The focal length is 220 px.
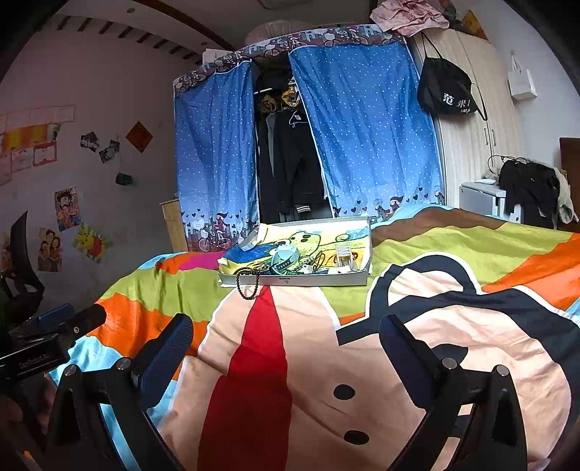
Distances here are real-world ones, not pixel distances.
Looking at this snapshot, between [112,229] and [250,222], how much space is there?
1633 mm

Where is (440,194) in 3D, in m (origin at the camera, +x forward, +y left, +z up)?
(0.922, -0.794, 0.298)

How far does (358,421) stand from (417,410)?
0.248 feet

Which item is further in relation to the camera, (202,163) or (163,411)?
(202,163)

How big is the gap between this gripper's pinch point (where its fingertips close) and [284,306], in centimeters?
32.4

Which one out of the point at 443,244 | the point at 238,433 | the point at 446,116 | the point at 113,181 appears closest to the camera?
the point at 238,433

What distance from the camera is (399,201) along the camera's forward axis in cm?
101.0

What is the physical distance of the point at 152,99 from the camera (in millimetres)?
2035

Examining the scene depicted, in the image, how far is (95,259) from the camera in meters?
1.563

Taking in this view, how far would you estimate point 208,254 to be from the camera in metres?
0.836

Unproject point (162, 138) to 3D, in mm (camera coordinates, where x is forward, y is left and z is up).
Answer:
(2322, 1628, 1505)

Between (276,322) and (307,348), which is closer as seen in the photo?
(307,348)

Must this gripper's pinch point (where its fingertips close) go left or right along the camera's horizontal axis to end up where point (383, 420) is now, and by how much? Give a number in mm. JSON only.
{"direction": "right", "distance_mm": 113}

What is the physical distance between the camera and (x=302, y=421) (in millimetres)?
219

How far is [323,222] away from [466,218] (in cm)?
45.0

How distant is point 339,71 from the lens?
885mm

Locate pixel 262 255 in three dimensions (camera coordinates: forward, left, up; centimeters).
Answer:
(60.5, 6.3, -0.8)

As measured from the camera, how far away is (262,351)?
14.74 inches

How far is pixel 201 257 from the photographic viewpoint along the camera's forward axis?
0.787 meters

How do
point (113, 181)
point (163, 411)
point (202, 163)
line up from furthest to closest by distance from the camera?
point (113, 181) > point (202, 163) > point (163, 411)

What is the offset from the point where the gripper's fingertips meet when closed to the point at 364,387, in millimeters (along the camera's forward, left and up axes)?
(118, -104, -146)

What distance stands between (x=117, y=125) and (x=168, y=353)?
9.277 ft

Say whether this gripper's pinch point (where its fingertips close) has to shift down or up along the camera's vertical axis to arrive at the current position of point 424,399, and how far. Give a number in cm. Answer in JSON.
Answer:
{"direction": "down", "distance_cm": 1.9}

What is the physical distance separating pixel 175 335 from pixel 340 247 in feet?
1.270

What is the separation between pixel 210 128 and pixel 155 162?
163.7cm

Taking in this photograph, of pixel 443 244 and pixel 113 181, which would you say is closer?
pixel 443 244

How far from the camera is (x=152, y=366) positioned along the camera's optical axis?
6.7 centimetres
